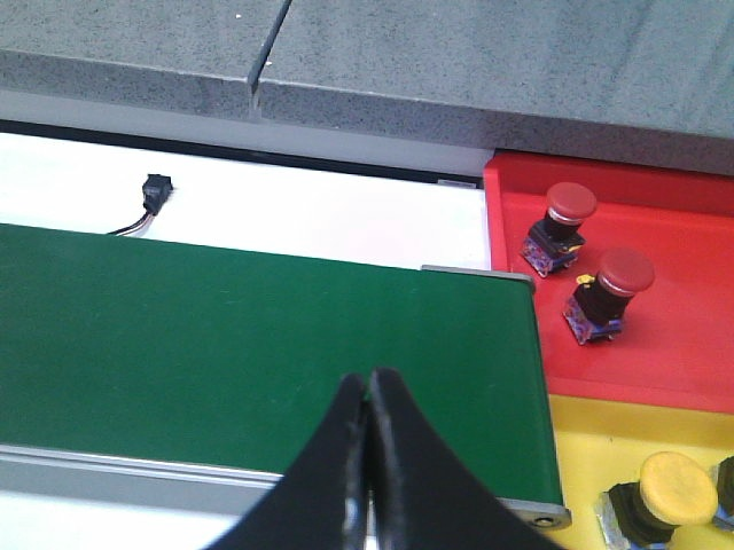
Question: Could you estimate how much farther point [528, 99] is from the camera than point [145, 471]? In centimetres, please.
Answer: 20.0 cm

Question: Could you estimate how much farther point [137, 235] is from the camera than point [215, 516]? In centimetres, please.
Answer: 14.7 cm

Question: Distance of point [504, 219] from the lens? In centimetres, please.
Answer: 52.5 cm

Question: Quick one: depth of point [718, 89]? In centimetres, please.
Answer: 52.6 cm

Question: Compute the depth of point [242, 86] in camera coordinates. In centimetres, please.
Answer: 48.6 cm

